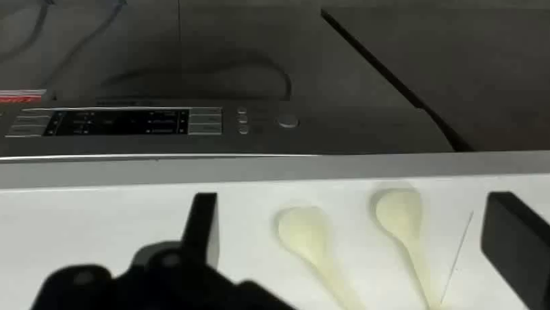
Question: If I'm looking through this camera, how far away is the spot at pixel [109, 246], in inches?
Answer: The spot at pixel [109, 246] sits about 14.8 inches away.

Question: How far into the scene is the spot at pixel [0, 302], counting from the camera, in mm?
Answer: Depth: 387 millimetres.

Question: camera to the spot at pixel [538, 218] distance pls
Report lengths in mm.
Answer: Approximately 139 millimetres.

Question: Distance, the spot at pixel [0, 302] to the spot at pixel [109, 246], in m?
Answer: About 0.103 metres, straight-line.

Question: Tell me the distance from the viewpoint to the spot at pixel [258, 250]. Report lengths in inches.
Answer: About 15.4 inches from the camera.

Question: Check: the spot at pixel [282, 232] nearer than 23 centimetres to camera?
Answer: No

